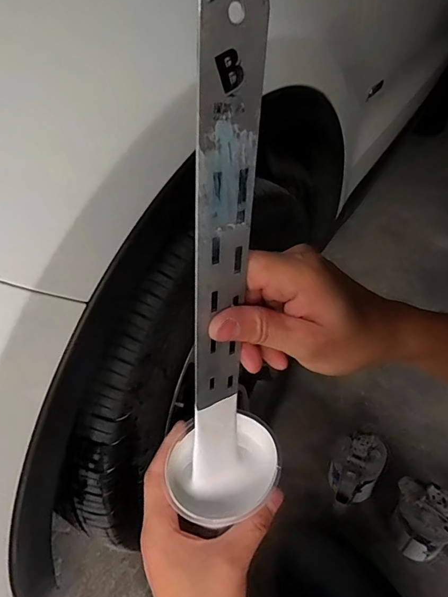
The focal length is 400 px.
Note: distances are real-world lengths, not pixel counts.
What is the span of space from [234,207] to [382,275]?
147.0 centimetres

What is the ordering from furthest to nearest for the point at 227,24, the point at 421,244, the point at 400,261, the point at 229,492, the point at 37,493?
the point at 421,244 > the point at 400,261 > the point at 37,493 > the point at 229,492 > the point at 227,24

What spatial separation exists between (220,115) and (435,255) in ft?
5.491

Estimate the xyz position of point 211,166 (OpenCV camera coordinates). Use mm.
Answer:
(-5, -58, 177)

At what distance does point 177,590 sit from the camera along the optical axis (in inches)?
9.92

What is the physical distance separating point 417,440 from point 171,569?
898mm

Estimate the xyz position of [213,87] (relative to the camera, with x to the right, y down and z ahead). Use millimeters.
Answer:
(-4, -83, 160)

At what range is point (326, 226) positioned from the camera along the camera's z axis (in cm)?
99.3

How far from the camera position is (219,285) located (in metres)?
0.214

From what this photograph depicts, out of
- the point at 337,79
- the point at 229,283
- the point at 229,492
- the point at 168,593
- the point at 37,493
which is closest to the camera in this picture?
the point at 229,283

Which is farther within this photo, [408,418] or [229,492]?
[408,418]

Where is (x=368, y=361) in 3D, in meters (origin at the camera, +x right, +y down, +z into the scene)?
(0.086, 0.037, 0.232)

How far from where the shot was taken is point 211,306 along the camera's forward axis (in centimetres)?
21.7

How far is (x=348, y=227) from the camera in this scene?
61.02 inches

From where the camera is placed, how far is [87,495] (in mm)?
522

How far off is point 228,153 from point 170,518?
0.767 ft

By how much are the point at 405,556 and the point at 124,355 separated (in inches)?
29.89

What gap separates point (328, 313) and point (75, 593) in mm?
910

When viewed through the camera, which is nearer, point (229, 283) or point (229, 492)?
point (229, 283)

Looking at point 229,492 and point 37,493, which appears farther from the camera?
point 37,493

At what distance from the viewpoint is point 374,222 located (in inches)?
58.68

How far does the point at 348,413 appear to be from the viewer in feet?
3.383

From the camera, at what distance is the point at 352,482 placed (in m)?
0.777
